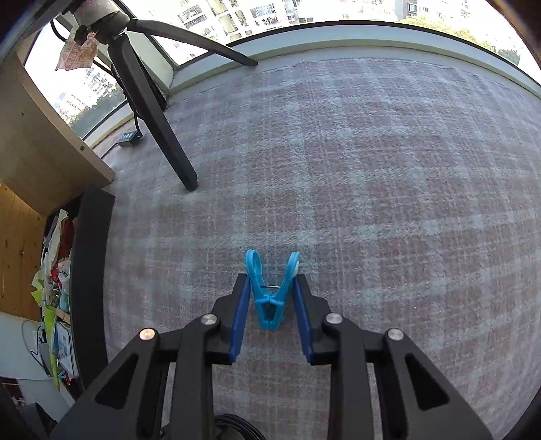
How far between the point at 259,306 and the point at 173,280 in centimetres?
8.4

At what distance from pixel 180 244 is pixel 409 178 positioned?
0.611 feet

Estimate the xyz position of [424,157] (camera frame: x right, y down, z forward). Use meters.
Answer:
(0.117, -0.052, 0.121)

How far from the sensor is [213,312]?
0.275ft

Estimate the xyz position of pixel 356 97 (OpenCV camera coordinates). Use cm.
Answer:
(7.7, -11.7, 15.2)

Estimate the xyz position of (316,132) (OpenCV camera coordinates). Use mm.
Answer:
(37, -75, 153)

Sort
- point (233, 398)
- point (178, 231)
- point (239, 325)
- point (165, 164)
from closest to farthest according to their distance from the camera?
point (239, 325) < point (233, 398) < point (178, 231) < point (165, 164)

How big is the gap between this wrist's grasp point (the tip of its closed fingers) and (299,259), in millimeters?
23

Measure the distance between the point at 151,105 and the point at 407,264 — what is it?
0.22m

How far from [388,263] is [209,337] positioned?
108 mm

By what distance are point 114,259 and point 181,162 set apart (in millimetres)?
146

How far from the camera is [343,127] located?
14.7 cm

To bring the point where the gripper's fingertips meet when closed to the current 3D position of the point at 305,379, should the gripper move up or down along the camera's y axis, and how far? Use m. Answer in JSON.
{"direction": "down", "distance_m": 0.064}

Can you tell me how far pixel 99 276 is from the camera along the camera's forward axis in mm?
187

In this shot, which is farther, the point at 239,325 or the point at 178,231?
the point at 178,231

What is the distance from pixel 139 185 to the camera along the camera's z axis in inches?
8.14

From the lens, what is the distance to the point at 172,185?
0.610 ft

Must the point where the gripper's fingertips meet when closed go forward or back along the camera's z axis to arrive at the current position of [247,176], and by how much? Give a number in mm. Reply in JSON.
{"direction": "forward", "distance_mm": 31}

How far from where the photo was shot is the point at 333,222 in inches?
5.16

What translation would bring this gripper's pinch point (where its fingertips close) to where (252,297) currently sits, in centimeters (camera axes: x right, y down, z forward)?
(-1.4, 1.1, 0.5)

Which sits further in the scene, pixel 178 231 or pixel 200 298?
pixel 178 231

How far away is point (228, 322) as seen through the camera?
0.253 ft

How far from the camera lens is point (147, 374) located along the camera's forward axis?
1.77 inches

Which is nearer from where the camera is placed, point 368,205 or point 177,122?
point 368,205

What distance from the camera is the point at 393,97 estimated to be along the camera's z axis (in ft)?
0.46

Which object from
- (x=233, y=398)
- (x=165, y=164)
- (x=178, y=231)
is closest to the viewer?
(x=233, y=398)
